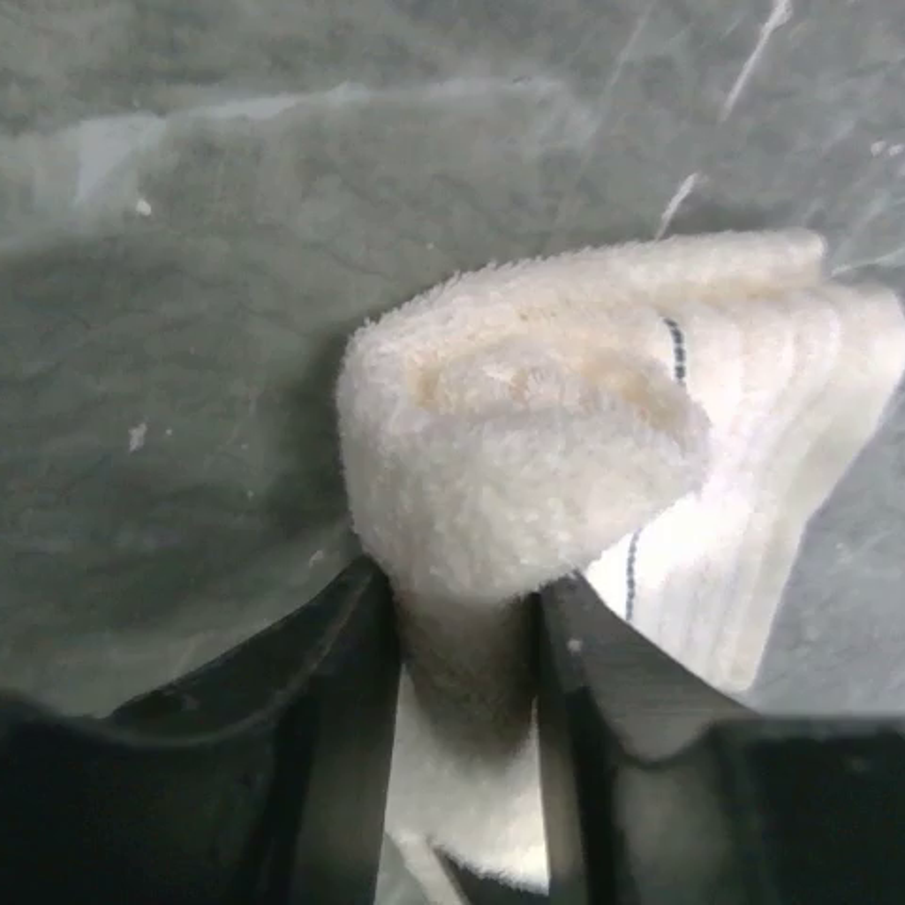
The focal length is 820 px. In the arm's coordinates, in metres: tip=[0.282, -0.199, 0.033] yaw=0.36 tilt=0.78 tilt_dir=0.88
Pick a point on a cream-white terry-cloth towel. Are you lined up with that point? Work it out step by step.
Cream-white terry-cloth towel: pixel (613, 404)
Going straight down, the gripper lands at: (386, 489)
Offset right in the picture ≈ 0.025 m
Offset up in the picture ≈ 0.026 m
Picture right, in the arm's axes = (cos(yaw), sin(yaw)) = (cos(0.36), sin(0.36)) = (0.936, 0.352)
Picture up, in the arm's axes = (-sin(yaw), cos(yaw)) = (-0.352, 0.936)
Move = offset right × picture right + offset up × picture up = 0.025 × (0.936, 0.352) + 0.026 × (-0.352, 0.936) = (0.014, 0.033) m
Target = tip + move = (0.282, -0.199) + (0.014, 0.033) = (0.296, -0.166) m
Length of the move = √(0.014² + 0.033²) = 0.036 m
Lined up (within 0.02 m)? 0.036 ≥ 0.02, so no
